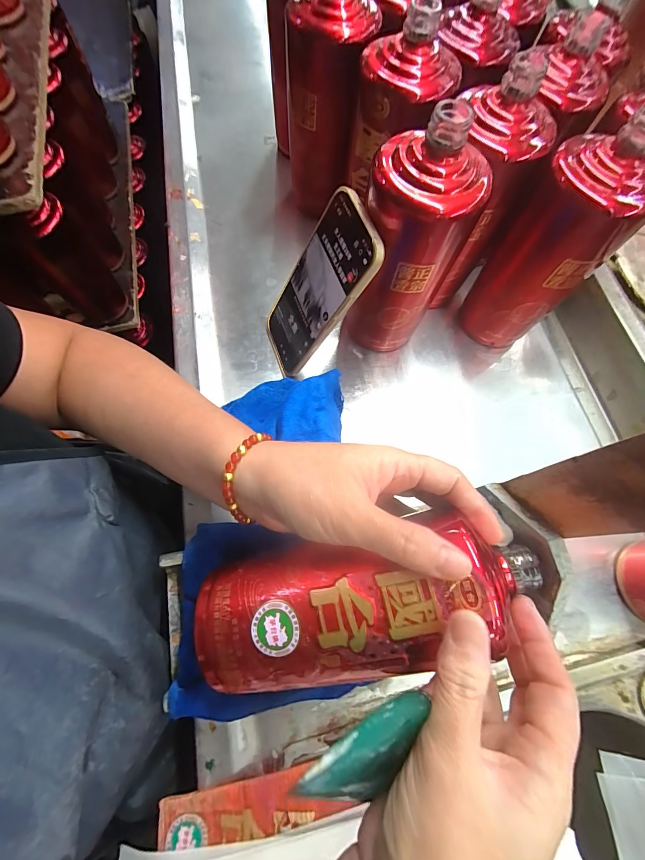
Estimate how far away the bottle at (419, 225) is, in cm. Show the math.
Edge pixels: (439, 101), (397, 350)
Real size across the line of sight ≈ 21.9 cm
Size in the image = √((439 - 397)² + (350 - 101)²) = 253 px
Focal length ≈ 340 px
Depth = focal length · real size / size in the image = 340 · 21.9 / 253 = 29.4 cm
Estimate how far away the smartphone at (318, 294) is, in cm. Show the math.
Edge pixels: (366, 212), (281, 373)
Real size across the line of sight ≈ 16.5 cm
Size in the image = √((366 - 281)² + (373 - 212)²) = 182 px
Depth = focal length · real size / size in the image = 340 · 16.5 / 182 = 30.8 cm
